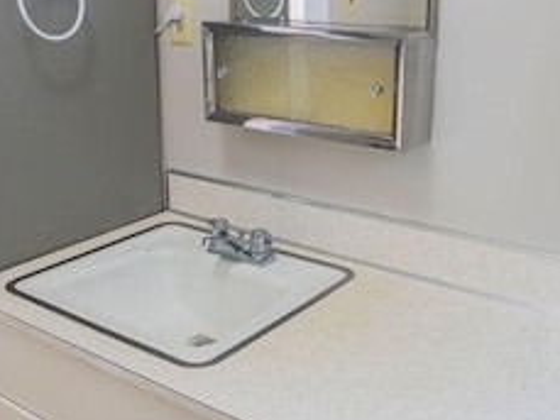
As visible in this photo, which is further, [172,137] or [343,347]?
[172,137]

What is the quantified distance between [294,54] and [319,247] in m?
0.43

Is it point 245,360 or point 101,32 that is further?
point 101,32

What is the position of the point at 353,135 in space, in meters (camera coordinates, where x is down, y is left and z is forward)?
(-0.15, -0.15, 1.40)

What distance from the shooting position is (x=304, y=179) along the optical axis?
1617mm

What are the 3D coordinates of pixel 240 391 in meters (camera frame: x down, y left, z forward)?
(0.27, 0.06, 1.08)

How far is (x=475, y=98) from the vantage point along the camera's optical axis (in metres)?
1.32

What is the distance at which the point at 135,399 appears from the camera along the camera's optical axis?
1.19m

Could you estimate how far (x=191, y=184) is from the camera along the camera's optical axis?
1.81 metres

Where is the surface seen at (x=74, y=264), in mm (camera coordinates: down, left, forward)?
(114, 438, 1553)

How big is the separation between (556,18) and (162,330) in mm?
993

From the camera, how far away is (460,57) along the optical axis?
51.9 inches

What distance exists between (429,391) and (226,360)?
1.05 feet

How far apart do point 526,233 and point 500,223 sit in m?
0.05

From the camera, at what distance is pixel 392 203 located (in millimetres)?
1488

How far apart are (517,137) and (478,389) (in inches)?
18.5

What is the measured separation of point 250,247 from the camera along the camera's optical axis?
154cm

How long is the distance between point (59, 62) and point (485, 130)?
897 millimetres

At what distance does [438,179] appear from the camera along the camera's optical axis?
1410mm

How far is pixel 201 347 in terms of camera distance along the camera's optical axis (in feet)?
3.92
